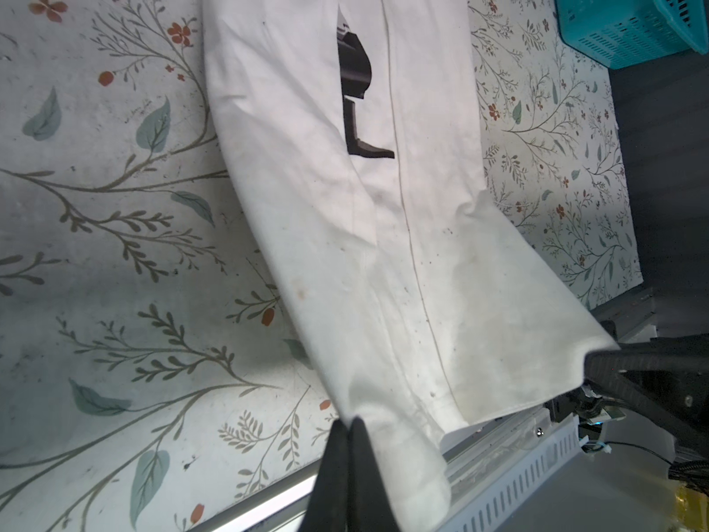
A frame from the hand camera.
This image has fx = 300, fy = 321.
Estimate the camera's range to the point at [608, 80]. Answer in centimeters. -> Approx. 53.7 centimetres.
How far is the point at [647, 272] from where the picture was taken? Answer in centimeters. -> Approx. 57.1 centimetres.
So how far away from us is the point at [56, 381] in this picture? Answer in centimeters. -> Approx. 13.5 centimetres.
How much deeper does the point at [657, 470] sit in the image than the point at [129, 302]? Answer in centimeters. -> Approx. 35.3 centimetres.
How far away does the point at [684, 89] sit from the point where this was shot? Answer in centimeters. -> Approx. 50.7 centimetres.
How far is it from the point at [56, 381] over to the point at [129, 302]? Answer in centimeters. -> Approx. 4.3 centimetres.
